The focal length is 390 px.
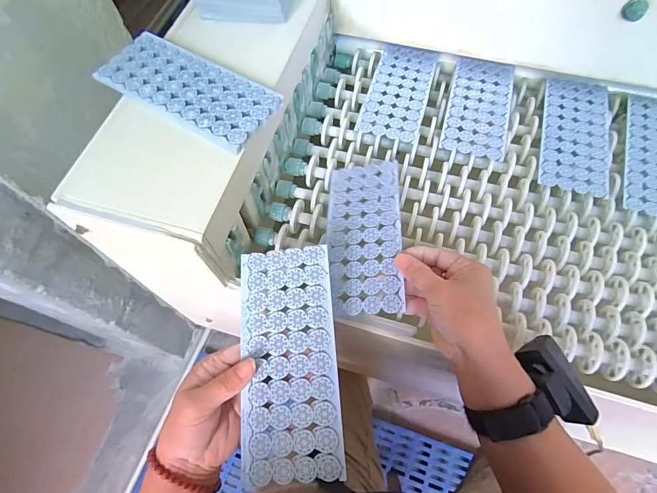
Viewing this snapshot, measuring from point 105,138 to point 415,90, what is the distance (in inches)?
15.21

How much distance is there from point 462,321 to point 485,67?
415 millimetres

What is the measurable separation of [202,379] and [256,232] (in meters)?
0.183

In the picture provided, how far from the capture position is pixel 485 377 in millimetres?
307

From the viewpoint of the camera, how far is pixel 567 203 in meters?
0.456

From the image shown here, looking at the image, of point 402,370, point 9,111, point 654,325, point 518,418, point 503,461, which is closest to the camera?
point 518,418

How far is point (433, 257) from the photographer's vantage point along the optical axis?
1.217 ft

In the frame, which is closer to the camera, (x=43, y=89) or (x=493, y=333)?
(x=493, y=333)

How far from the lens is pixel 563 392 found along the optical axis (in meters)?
0.308

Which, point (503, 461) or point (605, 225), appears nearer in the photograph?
point (503, 461)

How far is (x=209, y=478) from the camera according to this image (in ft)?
1.075

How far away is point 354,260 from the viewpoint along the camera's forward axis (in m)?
0.389

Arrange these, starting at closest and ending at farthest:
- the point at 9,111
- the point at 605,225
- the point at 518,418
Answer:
the point at 518,418
the point at 605,225
the point at 9,111

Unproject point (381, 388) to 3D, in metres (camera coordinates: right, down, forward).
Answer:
(0.174, 0.462, 1.251)

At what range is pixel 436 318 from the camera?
331 mm

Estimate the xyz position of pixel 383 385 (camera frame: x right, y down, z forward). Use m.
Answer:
(0.181, 0.454, 1.254)

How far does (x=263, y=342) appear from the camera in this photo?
335mm

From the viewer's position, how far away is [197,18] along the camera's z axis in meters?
0.463

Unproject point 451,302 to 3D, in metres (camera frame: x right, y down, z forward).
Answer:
(0.103, 0.046, 0.320)

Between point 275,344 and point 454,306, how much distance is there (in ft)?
0.508

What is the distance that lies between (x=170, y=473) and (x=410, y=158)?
0.422 m

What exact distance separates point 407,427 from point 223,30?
114.9 cm

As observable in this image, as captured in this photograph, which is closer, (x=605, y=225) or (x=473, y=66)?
(x=605, y=225)
